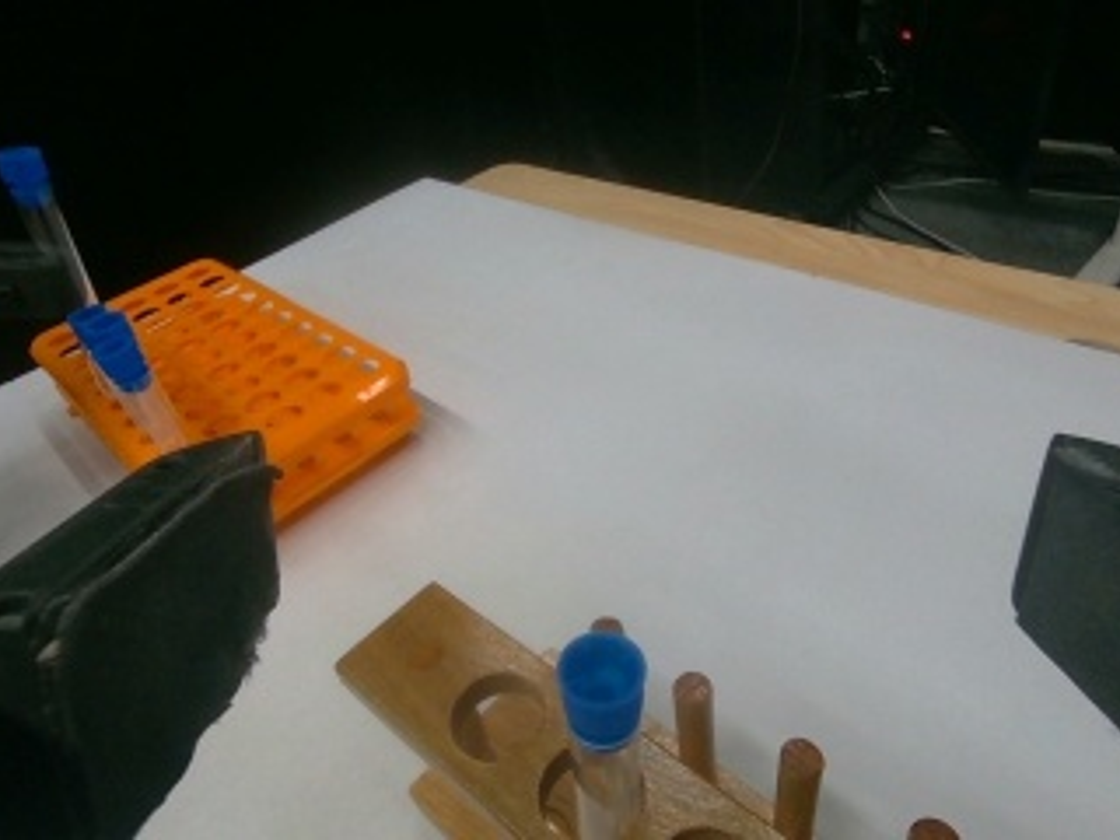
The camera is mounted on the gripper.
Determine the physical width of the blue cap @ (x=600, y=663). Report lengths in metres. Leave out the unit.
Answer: 0.014
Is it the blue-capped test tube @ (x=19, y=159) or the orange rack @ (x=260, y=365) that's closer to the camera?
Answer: blue-capped test tube
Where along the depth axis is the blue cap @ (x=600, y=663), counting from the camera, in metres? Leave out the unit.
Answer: 0.142
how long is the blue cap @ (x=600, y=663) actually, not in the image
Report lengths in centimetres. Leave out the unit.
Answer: 2.1
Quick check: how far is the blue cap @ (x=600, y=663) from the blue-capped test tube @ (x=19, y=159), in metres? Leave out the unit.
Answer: 0.306
